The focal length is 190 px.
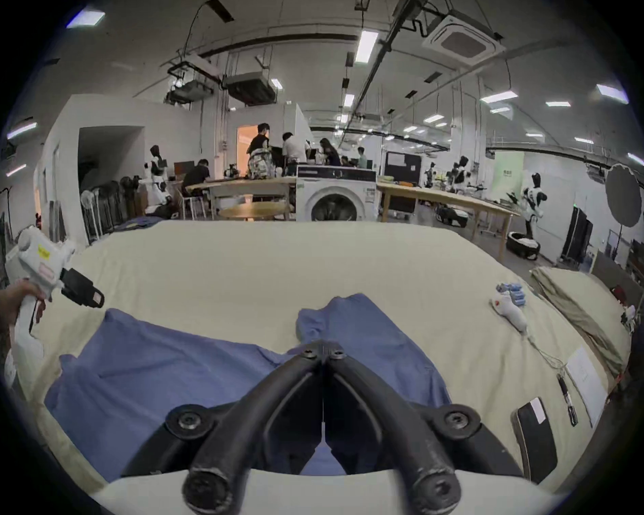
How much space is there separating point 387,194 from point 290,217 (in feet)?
2.783

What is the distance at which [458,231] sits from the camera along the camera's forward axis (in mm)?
3228

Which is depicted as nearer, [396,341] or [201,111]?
[396,341]

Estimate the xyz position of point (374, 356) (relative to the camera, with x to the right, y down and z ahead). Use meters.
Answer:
(0.078, 0.147, 0.257)

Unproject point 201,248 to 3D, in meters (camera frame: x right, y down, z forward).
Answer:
(-0.422, -0.032, 0.593)

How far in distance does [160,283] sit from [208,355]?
290 millimetres

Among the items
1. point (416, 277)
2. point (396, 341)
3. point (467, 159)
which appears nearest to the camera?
point (396, 341)

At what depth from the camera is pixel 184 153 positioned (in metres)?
4.191

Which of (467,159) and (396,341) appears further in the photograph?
(467,159)

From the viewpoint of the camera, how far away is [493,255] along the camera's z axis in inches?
86.34

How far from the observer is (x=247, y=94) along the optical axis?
3778 millimetres

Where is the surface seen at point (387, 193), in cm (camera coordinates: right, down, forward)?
(50.0, -49.2, 137.9)

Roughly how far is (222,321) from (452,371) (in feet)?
1.321

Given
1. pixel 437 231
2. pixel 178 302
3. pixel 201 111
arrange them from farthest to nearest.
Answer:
1. pixel 201 111
2. pixel 437 231
3. pixel 178 302

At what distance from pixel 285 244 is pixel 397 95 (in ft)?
31.431

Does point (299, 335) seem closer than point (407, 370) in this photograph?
No

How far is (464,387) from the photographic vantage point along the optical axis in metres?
0.193

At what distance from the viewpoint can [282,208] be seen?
1813mm

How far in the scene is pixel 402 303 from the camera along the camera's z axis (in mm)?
386

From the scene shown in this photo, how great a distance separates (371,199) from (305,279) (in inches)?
43.17

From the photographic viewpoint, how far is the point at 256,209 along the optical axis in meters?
1.772

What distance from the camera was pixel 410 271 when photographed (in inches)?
20.05

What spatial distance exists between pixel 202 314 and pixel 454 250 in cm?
86.3
